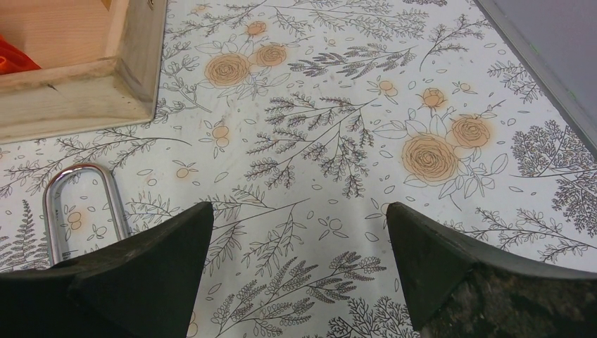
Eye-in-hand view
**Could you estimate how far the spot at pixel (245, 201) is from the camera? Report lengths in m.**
The spot at pixel (245, 201) sits about 0.209 m away.

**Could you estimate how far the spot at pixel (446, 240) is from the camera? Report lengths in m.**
The spot at pixel (446, 240) sits about 0.096 m away.

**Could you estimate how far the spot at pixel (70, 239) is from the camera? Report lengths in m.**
The spot at pixel (70, 239) sits about 0.202 m away.

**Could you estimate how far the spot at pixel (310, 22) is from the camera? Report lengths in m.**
The spot at pixel (310, 22) sits about 0.288 m away.

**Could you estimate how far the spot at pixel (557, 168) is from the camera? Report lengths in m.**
The spot at pixel (557, 168) sits about 0.210 m away.

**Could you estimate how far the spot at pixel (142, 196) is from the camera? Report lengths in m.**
The spot at pixel (142, 196) sits about 0.214 m away.

